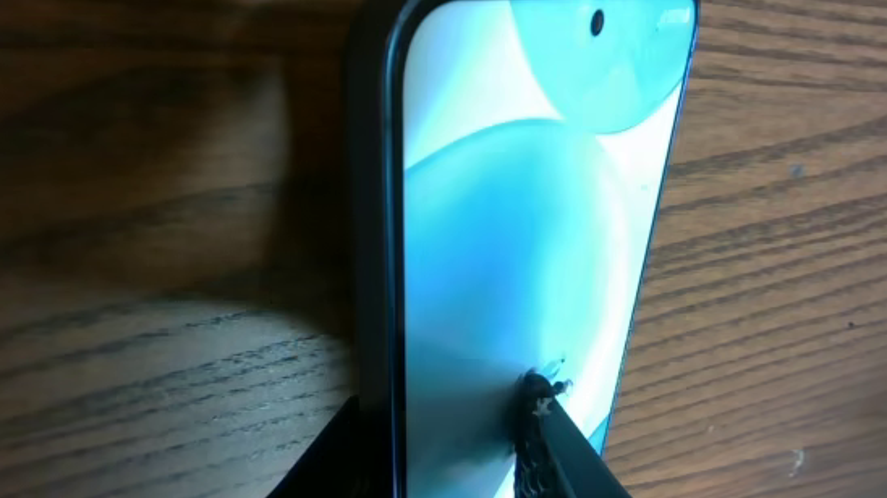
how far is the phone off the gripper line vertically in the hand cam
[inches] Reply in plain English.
Looking through the wrist camera, the vertical separation between the gripper's forward line and the phone is 2.4 inches up.
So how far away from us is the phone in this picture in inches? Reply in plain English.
Measured from the camera, the phone is 2.9 inches away.
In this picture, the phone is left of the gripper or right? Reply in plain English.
With respect to the fingers, the phone is located on the right.
